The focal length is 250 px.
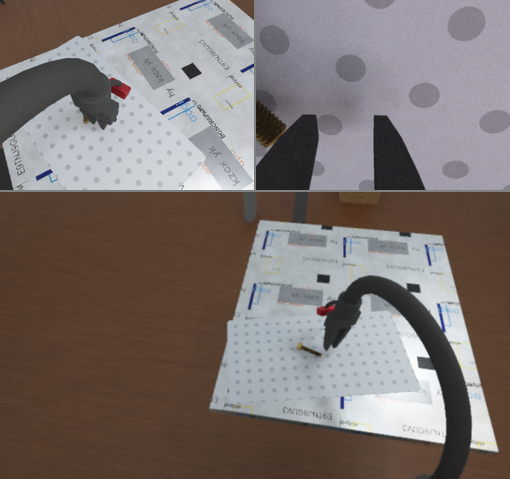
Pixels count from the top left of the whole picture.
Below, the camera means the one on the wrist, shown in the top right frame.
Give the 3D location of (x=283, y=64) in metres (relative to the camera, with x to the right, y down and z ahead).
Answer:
(-0.050, -0.015, 0.121)

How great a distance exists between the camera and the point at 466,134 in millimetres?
139

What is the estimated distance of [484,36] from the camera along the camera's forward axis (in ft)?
0.359

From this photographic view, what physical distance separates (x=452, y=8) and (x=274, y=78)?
93mm

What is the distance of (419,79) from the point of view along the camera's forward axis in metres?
0.122

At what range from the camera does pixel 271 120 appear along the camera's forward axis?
12.2 centimetres

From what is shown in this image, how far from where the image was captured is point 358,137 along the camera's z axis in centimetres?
14.5

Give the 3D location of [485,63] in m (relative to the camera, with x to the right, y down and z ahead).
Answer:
(0.046, -0.014, 0.116)

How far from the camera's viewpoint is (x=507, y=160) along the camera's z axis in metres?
0.147

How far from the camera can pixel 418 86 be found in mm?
124

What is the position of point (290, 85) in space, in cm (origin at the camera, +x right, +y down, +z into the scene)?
(-4.9, -0.5, 12.8)

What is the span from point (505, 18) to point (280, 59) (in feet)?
0.338

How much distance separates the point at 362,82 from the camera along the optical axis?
0.125m

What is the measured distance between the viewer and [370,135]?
0.470 feet
